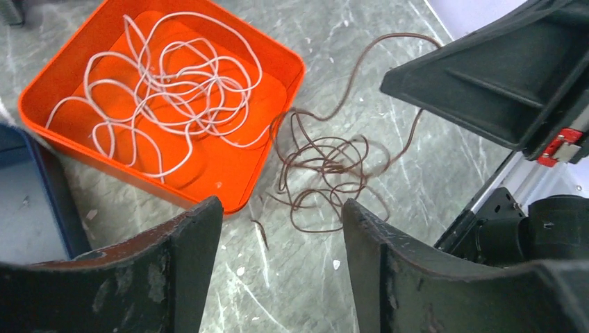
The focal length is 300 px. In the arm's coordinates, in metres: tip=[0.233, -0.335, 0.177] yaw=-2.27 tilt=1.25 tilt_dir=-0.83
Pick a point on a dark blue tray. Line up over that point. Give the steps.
Dark blue tray: at (42, 230)
Going straight down, the gripper lands at: (224, 236)
Offset right in the image ≈ -0.147 m
Offset up in the image ≈ -0.004 m
Image right, in the arm's axes = (cos(yaw), sin(yaw)) = (cos(-2.27), sin(-2.27)) = (-0.644, -0.765)
Image up, in the arm's axes = (-sin(yaw), cos(yaw)) = (0.765, -0.644)
Move = offset right × image right + offset up × image up = -0.147 × (-0.644, -0.765) + (-0.004) × (0.765, -0.644) = (0.092, 0.115) m
Target = tip + move = (0.233, -0.335) + (0.092, 0.115) = (0.325, -0.220) m
Distance to move = √(0.092² + 0.115²) = 0.147 m
Lined up before the move (within 0.02 m)? 0.147 ≥ 0.02, so no
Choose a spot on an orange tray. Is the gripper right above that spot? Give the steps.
Orange tray: at (221, 169)
Going straight down, the gripper lands at: (224, 236)
Offset right in the image ≈ -0.009 m
Offset up in the image ≈ 0.067 m
Image right, in the arm's axes = (cos(yaw), sin(yaw)) = (cos(-2.27), sin(-2.27)) = (-0.644, -0.765)
Image up, in the arm's axes = (-sin(yaw), cos(yaw)) = (0.765, -0.644)
Move = offset right × image right + offset up × image up = -0.009 × (-0.644, -0.765) + 0.067 × (0.765, -0.644) = (0.057, -0.036) m
Target = tip + move = (0.233, -0.335) + (0.057, -0.036) = (0.290, -0.371) m
Distance to move = √(0.057² + (-0.036)²) = 0.067 m
Lined up (within 0.02 m)? 0.067 ≥ 0.02, so no
